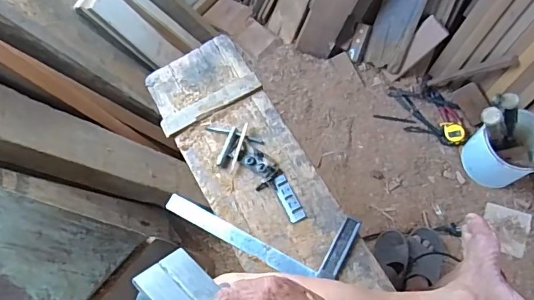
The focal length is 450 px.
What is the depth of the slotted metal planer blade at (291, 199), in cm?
75.0
